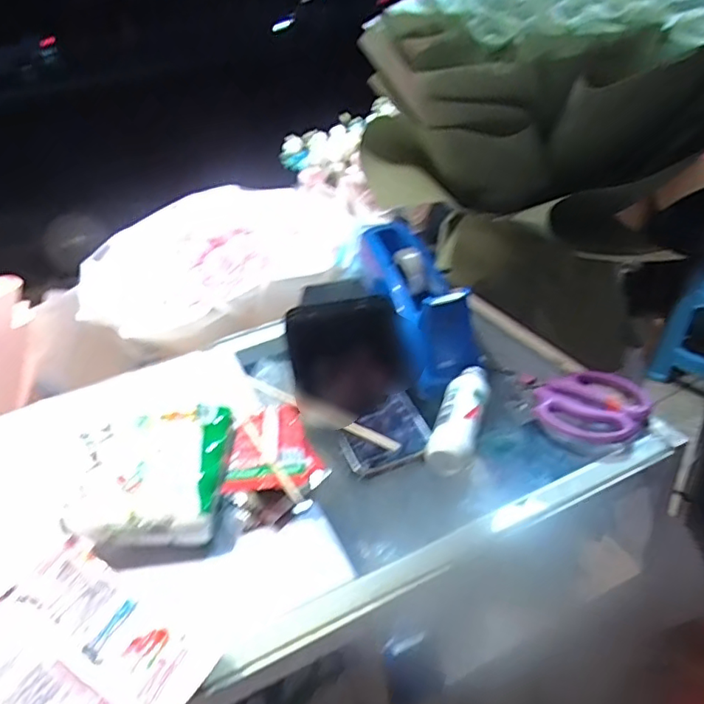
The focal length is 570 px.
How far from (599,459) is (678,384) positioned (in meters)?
1.413

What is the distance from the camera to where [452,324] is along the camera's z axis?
54.0 centimetres

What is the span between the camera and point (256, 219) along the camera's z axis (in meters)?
1.054

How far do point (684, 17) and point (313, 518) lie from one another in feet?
1.873

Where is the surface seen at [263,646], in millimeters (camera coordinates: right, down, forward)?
(-58, 193, 375)

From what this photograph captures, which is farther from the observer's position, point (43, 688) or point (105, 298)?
point (105, 298)

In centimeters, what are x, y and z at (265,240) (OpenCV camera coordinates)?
(-15.3, -19.6, 101.1)

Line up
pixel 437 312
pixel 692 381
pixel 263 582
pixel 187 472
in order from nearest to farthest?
1. pixel 263 582
2. pixel 187 472
3. pixel 437 312
4. pixel 692 381

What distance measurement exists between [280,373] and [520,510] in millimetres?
317

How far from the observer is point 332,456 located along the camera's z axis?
20.56 inches

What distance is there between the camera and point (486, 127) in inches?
24.66

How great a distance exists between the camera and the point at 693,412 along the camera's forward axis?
1636 mm

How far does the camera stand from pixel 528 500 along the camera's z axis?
436 mm

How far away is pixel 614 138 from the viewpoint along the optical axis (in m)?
0.590

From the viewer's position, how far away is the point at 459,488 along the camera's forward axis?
0.486m

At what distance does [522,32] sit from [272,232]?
0.552 m

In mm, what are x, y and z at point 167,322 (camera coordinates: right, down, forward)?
(-281, -45, 869)

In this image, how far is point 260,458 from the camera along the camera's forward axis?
1.541 feet

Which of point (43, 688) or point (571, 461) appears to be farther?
point (571, 461)

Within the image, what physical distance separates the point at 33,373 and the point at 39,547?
78.8 cm

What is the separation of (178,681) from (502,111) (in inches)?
22.51

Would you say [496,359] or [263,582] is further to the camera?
[496,359]

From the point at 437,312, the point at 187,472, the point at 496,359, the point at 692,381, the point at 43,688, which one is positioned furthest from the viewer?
the point at 692,381
